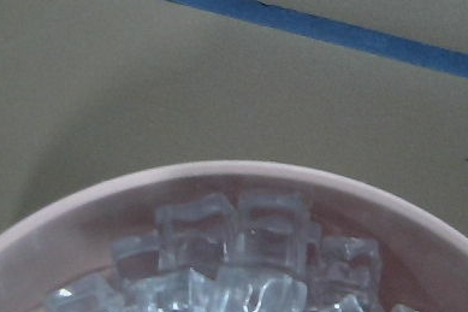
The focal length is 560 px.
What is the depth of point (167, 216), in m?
0.184
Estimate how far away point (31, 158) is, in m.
0.241
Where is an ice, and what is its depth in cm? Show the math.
Pixel: (196, 229)
Opposite edges: (195, 200), (195, 268)
Span in the image = 268 - 200 = 68 px
Actual span ≈ 2.1 cm
Depth = focal length * actual span / span in the image = 560 * 2.1 / 68 = 17.3 cm
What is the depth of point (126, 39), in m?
0.244
